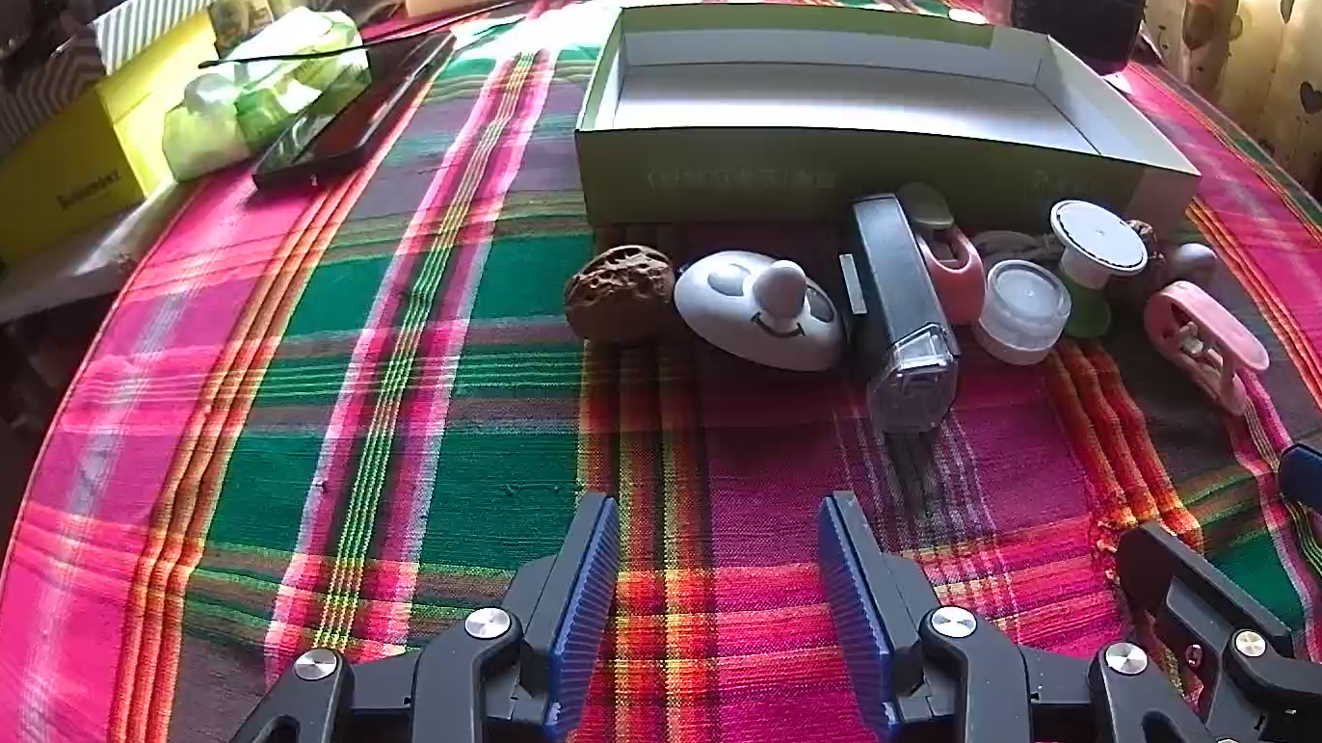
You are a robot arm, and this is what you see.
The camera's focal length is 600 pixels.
- Between the green-and-white spool and the black phone, which would max() with key set to pixel x return, the black phone or the green-and-white spool?
1) the black phone 2) the green-and-white spool
- 2)
- To decrease the gap between the brown walnut-like ball and the green-and-white spool by moving only the brown walnut-like ball, do I sweep it left or right in the image?
1) left 2) right
- 2)
- Would the black phone need a longer hook than the green-and-white spool to pull it in to the camera?
1) no 2) yes
- 2)
- A vertical partition drawn in the image halfway between the brown walnut-like ball and the black light splits the picture in two. Which part holds the brown walnut-like ball: left or right?
1) left 2) right
- 1)
- Sweeping across the image from its left edge, which of the black light or the black phone would the gripper draw level with first?
1) the black light 2) the black phone
- 2)
